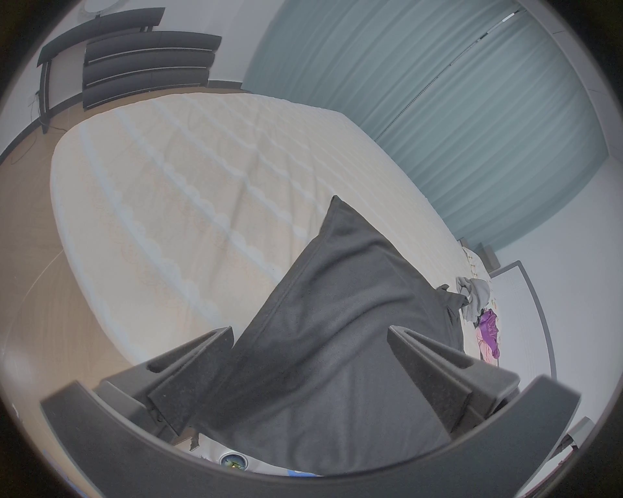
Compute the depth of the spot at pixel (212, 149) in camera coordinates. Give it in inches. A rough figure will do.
Close to 9in.
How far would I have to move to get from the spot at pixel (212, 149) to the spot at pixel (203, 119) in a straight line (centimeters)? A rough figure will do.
Around 11cm, point to point.
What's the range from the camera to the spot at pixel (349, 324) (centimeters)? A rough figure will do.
That's 20cm.
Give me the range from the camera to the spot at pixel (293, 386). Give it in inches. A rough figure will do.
About 5in from the camera.
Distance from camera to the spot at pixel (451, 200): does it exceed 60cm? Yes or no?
Yes
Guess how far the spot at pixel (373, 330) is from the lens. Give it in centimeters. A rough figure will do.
The spot at pixel (373, 330) sits about 21cm away.
